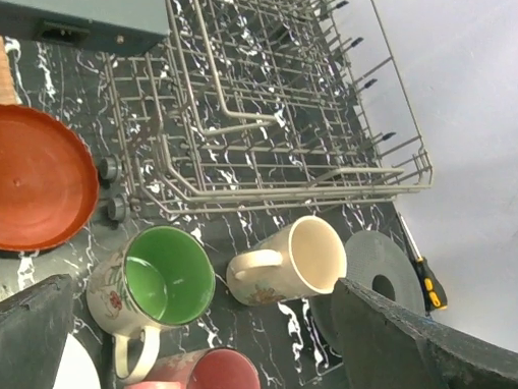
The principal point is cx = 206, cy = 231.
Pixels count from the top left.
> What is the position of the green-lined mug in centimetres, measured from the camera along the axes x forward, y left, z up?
51.4, 6.6, -6.9
